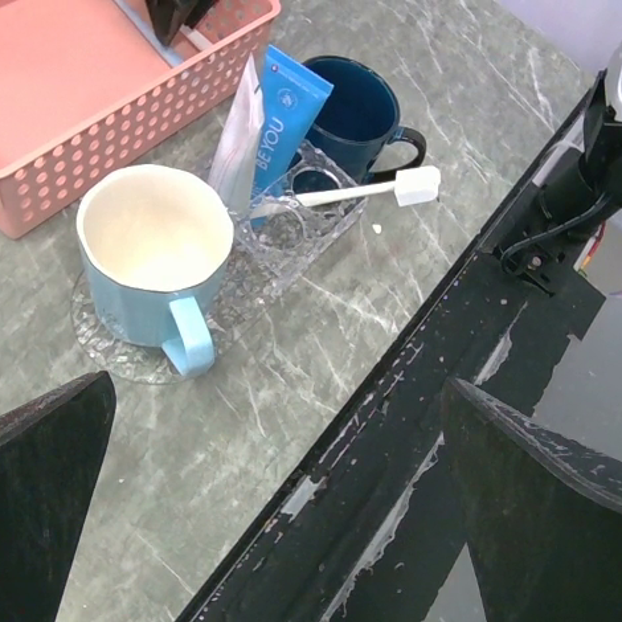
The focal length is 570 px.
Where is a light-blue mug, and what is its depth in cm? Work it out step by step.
Pixel: (154, 224)
Opposite edges: (136, 345), (164, 167)
Span in the image = sqrt((164 - 136)^2 + (345 - 167)^2) = 180 px
True span ≈ 11.0 cm
Distance = focal length * true span / span in the image = 570 * 11.0 / 180 = 34.8 cm
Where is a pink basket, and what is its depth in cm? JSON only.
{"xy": [25, 91], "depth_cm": 46.3}
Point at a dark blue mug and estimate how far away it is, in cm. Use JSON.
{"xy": [356, 126], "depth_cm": 49.5}
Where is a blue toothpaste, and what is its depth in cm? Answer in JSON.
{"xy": [294, 89], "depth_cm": 34.7}
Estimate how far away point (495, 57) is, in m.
0.67
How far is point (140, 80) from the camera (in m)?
0.50
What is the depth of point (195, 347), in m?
0.30
